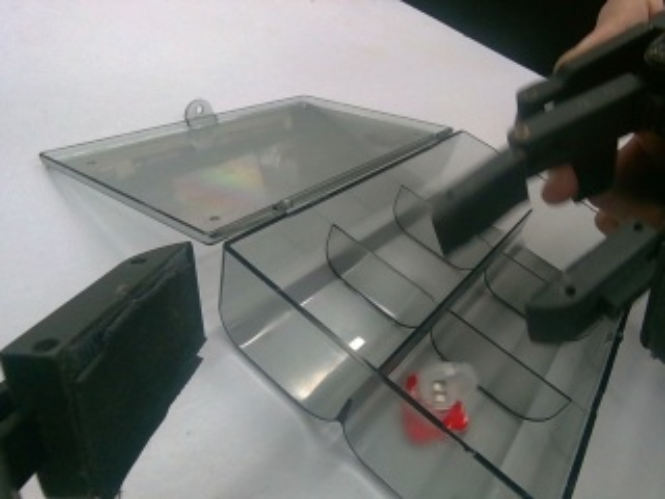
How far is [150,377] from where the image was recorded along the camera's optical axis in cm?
7.8

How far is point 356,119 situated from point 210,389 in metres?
0.225

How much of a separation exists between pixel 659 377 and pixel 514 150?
0.509ft

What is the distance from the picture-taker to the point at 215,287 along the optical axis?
194 millimetres

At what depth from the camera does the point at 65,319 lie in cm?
6.8

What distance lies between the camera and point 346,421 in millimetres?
154

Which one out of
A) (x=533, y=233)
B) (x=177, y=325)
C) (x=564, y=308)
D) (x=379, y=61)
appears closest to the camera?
(x=177, y=325)

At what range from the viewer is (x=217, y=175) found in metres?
0.246

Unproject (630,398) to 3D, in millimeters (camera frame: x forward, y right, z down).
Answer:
(202, 143, 71)

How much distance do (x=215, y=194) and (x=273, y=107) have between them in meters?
0.117

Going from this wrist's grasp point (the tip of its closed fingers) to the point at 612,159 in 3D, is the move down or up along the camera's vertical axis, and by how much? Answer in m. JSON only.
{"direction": "up", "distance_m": 0.038}

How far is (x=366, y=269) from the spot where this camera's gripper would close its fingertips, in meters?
0.113

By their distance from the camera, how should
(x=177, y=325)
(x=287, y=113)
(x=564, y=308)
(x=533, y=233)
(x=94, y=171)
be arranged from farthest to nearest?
1. (x=287, y=113)
2. (x=533, y=233)
3. (x=94, y=171)
4. (x=564, y=308)
5. (x=177, y=325)

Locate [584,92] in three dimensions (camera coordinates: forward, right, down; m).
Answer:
(0.167, 0.098, -0.061)

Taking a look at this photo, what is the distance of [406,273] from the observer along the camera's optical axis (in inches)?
8.95

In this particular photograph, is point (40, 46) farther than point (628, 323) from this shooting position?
Yes

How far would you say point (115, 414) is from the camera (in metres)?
0.070

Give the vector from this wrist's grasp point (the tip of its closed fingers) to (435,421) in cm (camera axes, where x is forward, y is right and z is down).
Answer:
(1.2, 0.8, 4.5)

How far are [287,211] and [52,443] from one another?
11.7 cm

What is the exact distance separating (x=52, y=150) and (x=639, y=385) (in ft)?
1.007

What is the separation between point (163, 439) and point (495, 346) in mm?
142

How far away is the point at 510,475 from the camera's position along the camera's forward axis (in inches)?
6.26

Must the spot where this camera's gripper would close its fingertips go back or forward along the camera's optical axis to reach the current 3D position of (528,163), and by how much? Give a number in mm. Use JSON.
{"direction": "forward", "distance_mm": 49}

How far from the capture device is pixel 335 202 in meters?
0.205

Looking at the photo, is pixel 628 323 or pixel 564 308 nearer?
pixel 564 308

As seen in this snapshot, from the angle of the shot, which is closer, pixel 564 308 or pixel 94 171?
pixel 564 308

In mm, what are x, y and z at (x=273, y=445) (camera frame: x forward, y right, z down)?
(149, -19, 64)
